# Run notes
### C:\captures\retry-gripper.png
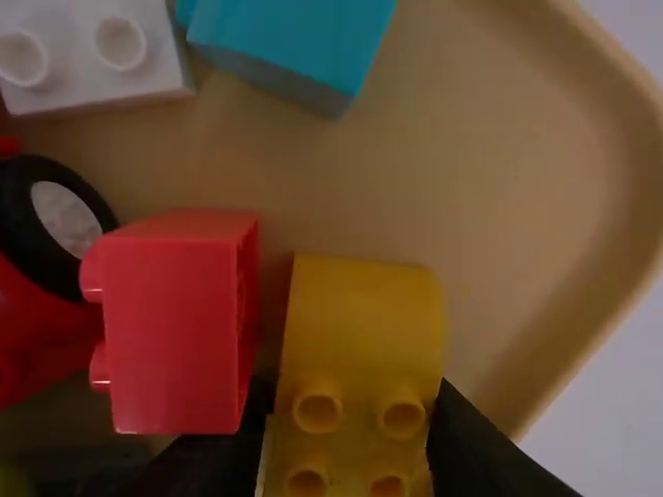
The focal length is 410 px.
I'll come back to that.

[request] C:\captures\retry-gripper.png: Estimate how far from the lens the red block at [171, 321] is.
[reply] Looks like 5.9 cm.
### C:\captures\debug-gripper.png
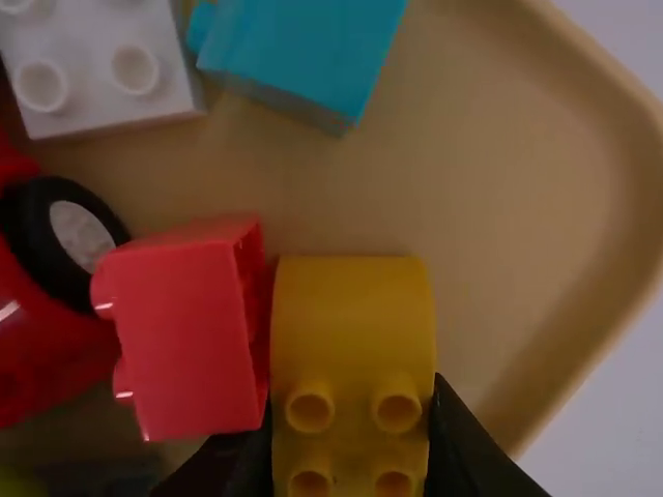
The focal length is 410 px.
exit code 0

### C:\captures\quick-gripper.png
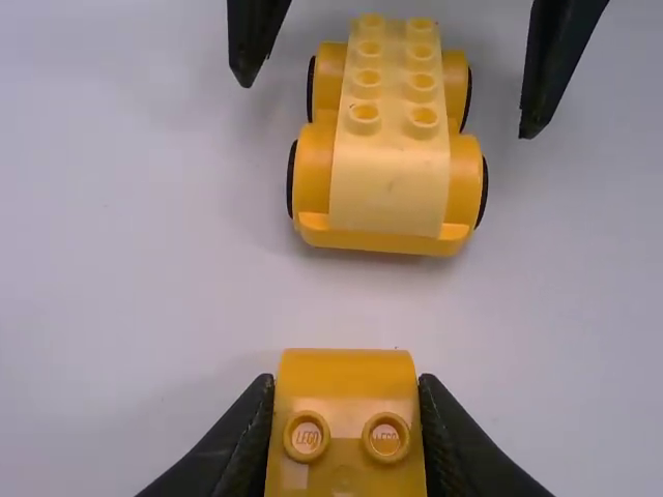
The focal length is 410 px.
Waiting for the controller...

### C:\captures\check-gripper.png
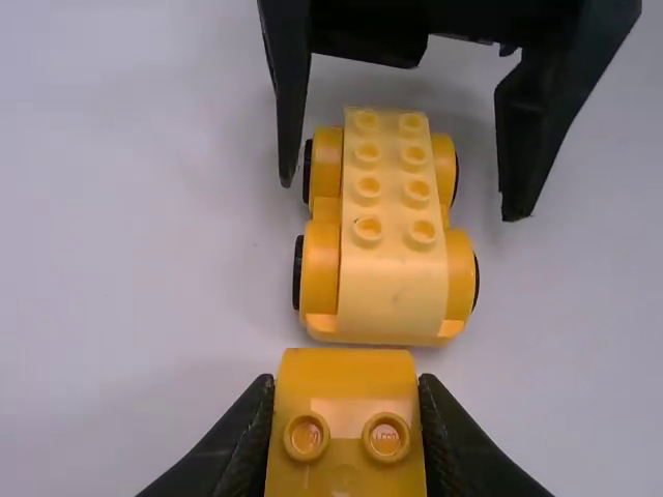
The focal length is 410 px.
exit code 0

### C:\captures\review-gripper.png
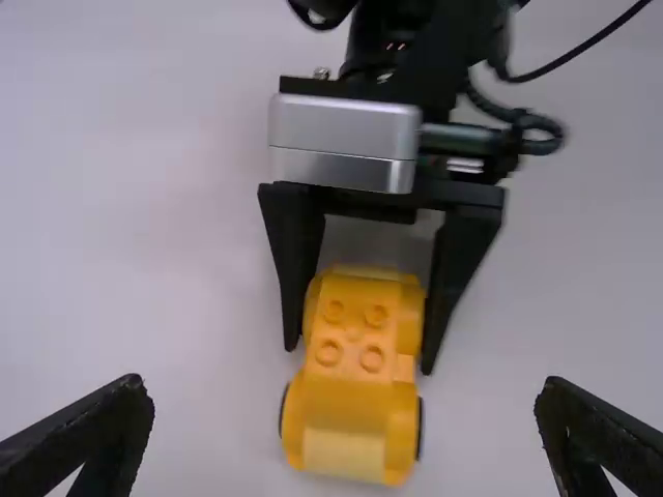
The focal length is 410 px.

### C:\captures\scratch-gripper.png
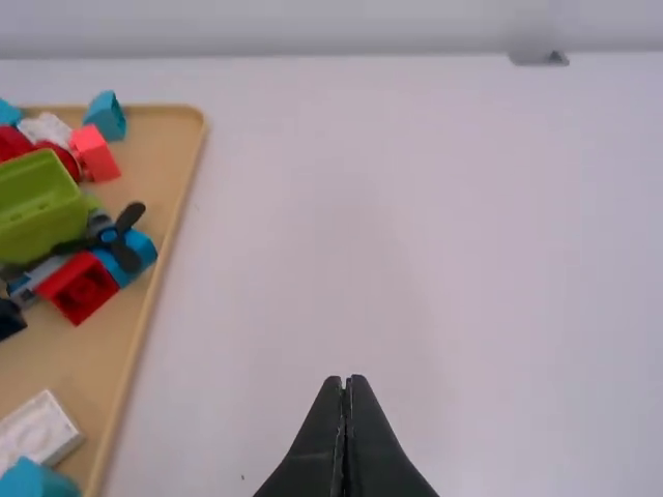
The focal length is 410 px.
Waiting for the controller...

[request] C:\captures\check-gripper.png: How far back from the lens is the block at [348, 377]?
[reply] It's roughly 9.1 cm from the lens.
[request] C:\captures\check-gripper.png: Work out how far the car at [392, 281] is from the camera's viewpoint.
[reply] I'd estimate 11.9 cm.
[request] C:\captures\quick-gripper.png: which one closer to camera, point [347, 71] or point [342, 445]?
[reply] Point [342, 445] is closer.
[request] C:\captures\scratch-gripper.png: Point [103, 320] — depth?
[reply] 23.9 cm from the camera.
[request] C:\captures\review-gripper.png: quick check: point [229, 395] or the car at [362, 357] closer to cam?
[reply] The car at [362, 357] is closest.
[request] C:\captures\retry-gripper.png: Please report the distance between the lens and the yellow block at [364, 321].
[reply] About 7.6 cm from the camera.
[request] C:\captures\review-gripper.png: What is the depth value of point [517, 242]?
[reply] 23.6 cm or so.
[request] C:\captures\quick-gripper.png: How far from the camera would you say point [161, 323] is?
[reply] Looks like 12.3 cm.
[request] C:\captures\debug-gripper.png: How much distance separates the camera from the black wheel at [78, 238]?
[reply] It's roughly 7.1 cm from the lens.
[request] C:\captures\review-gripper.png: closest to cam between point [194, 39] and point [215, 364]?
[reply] Point [215, 364] is the nearer one.
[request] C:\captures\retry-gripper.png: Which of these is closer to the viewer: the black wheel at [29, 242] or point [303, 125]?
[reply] The closer one is the black wheel at [29, 242].
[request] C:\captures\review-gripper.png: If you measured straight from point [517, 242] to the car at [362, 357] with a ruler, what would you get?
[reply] Looks like 13.0 cm.
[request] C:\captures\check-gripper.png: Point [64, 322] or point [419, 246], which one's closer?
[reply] Closer: point [419, 246]
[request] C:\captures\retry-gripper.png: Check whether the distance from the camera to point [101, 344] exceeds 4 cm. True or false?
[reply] True
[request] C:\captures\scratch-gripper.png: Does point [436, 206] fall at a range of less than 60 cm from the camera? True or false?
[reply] True
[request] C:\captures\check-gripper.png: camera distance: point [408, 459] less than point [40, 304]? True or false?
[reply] True
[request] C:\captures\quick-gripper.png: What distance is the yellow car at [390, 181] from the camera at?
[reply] About 11.0 cm from the camera.
